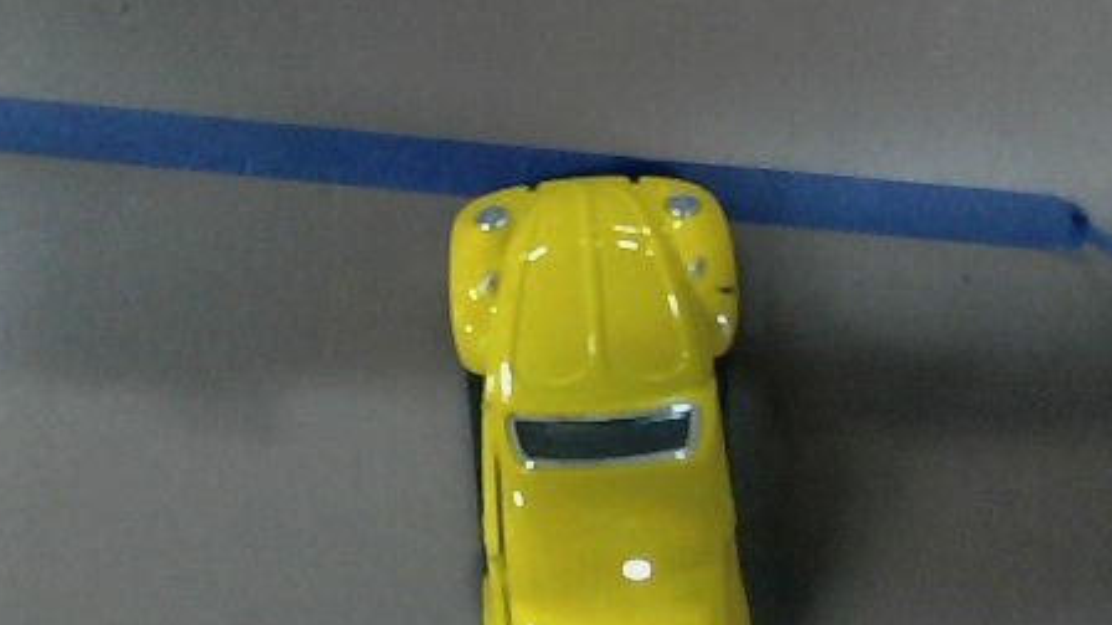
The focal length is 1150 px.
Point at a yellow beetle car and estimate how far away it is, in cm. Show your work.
Location: (596, 281)
Edge pixels: (479, 480), (727, 470)
Apparent size = √((727 - 479)² + (480 - 470)²) = 248 px
Physical size ≈ 4.1 cm
Distance from the camera = focal length × physical size / apparent size = 1150 × 4.1 / 248 = 19.0 cm
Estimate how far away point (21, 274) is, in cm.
21.1
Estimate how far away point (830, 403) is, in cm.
21.4
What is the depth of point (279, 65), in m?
0.204
